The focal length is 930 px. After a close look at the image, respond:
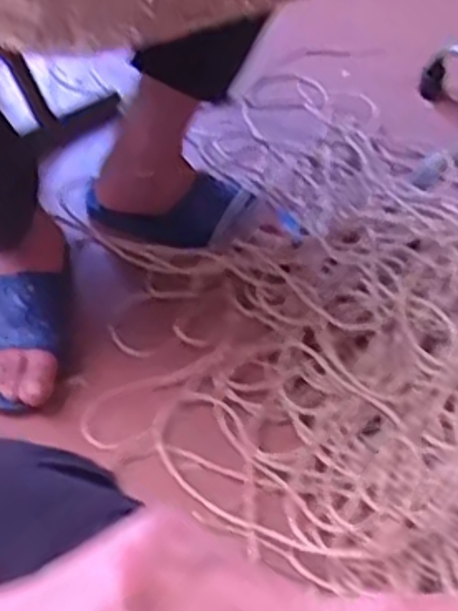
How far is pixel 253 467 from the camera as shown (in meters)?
0.913

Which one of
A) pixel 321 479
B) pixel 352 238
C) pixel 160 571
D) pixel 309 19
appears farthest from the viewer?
pixel 309 19

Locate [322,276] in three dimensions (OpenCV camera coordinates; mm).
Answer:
(104, -32, 1040)

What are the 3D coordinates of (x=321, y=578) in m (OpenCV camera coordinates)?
(0.082, 0.245, 0.830)

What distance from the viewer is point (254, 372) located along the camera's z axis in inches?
38.44

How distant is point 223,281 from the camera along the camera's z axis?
1045 mm

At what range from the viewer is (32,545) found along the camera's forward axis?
0.423 metres

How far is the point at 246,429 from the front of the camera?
3.090ft

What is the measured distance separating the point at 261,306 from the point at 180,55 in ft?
0.916

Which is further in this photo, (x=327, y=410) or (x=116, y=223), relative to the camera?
(x=116, y=223)

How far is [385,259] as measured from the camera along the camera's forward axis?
100.4 centimetres

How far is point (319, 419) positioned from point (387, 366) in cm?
8.6

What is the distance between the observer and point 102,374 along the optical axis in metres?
0.978

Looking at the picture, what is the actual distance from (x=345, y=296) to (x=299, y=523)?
28.5 centimetres

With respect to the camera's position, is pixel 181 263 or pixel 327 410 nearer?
pixel 327 410

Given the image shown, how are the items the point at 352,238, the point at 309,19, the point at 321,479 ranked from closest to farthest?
the point at 321,479, the point at 352,238, the point at 309,19

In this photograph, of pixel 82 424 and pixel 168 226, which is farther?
pixel 168 226

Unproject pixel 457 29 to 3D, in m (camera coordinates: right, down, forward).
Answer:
(0.371, -0.449, 1.545)

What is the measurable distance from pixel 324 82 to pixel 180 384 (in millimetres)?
533

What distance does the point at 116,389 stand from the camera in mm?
960

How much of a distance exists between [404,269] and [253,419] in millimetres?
227

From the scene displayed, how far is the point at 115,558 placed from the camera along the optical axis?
0.843 feet

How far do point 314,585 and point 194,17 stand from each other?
1.626 feet
